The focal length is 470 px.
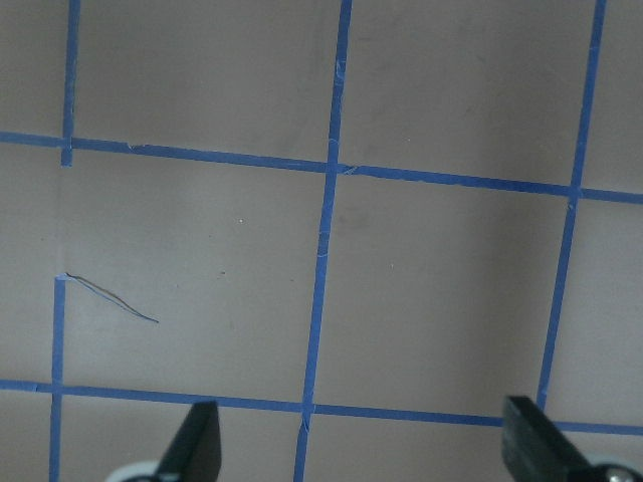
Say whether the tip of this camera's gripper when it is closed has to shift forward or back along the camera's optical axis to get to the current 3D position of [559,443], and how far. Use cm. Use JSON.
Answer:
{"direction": "back", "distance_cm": 4.5}

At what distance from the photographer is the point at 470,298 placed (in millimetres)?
462

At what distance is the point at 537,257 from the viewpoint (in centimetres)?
46.0

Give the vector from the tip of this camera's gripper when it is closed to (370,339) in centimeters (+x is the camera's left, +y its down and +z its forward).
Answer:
(-3.4, 4.0, 30.3)

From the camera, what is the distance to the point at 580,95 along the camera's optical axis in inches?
17.44

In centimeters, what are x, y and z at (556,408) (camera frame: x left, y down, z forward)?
(-23.9, 17.2, 47.9)

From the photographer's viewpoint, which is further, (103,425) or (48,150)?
(103,425)

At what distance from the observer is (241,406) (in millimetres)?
466

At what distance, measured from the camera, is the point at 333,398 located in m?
0.468

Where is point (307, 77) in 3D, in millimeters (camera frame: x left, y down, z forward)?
(14, -151, 432)

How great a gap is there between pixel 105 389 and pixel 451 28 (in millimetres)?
478

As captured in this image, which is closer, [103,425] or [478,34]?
[478,34]

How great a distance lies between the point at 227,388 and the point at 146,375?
8.0 cm

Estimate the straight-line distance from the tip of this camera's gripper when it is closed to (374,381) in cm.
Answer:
32.1

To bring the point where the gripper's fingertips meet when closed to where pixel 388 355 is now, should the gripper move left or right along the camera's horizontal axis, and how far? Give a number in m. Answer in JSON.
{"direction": "right", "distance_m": 0.053}

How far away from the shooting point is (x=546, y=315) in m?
0.467

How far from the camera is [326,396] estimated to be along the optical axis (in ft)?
1.535

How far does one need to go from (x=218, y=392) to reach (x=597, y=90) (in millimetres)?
468

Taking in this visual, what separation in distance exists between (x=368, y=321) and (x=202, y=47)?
0.301m

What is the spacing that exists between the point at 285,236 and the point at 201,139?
4.72 inches

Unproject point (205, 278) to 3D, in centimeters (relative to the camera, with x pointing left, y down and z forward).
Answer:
(11.4, 3.6, 45.0)

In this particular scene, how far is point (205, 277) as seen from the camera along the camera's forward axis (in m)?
0.450

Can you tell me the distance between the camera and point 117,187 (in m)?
0.437

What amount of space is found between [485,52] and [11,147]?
0.448 metres
